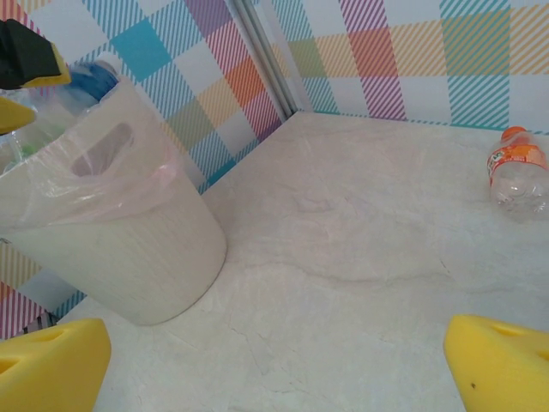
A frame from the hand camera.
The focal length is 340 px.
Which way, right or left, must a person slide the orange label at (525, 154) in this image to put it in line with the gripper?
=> left
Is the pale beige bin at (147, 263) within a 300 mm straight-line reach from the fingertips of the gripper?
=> no
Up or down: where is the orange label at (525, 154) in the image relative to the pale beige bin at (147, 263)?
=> up
